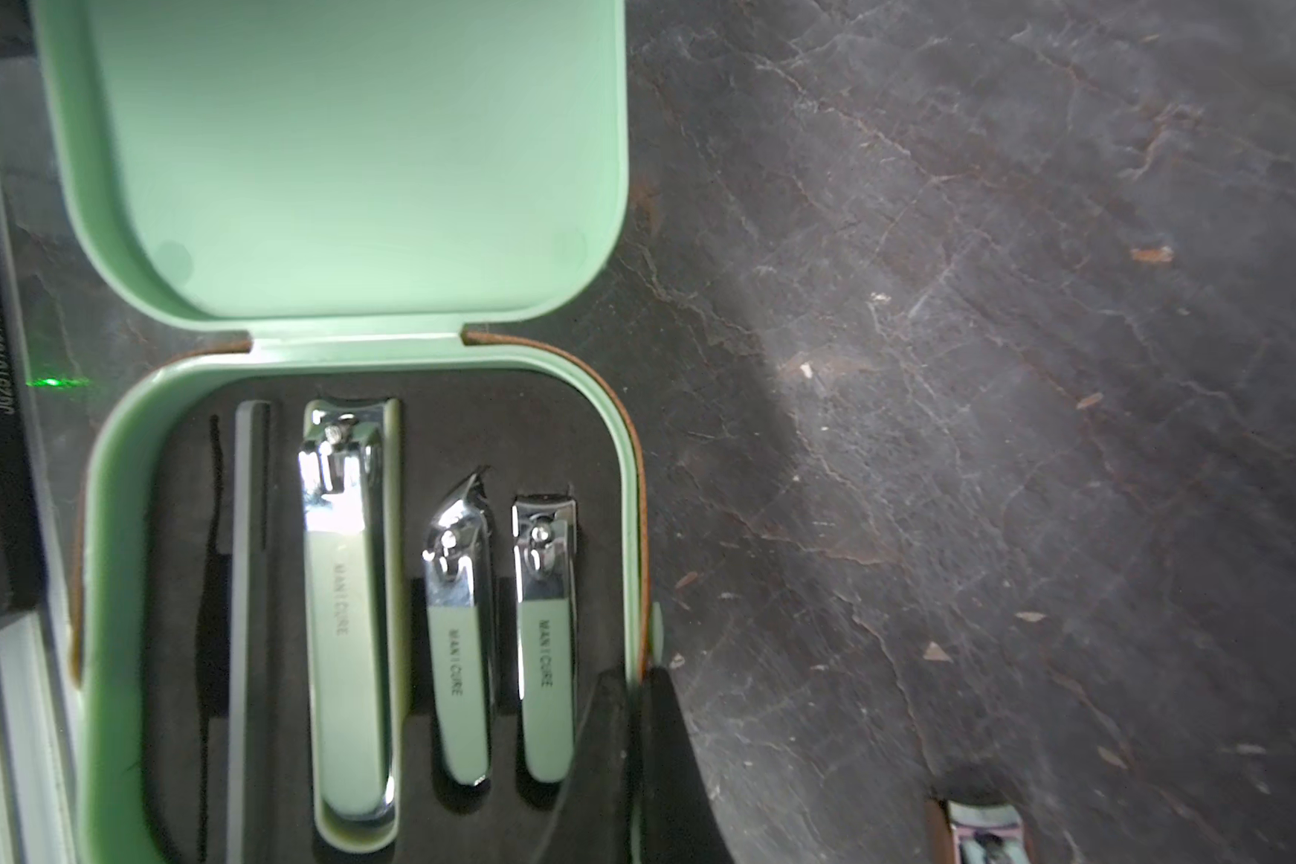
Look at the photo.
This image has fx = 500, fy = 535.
Would a 3 cm slot accommodate the small clipper at (x=546, y=517) widthwise? Format: JSON
=> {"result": true}
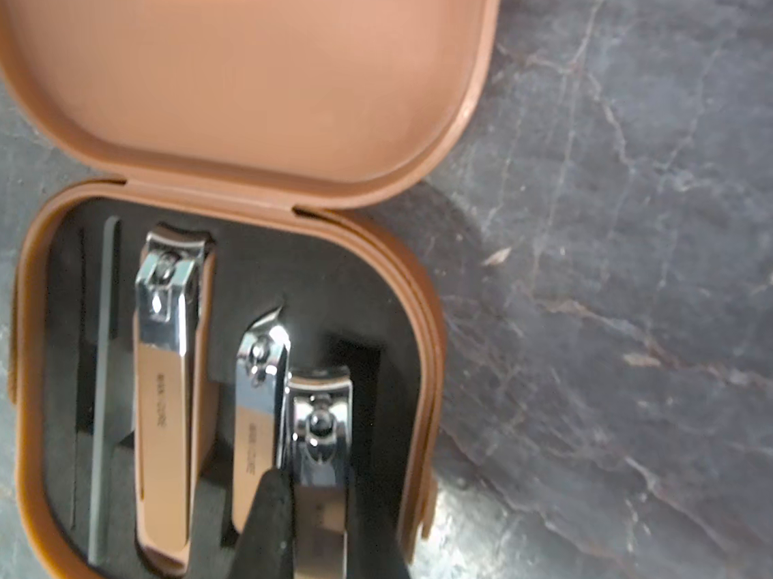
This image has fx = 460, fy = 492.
Would a 4 cm slot accommodate the small brown-handled clipper at (x=175, y=398) widthwise? Format: JSON
=> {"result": true}
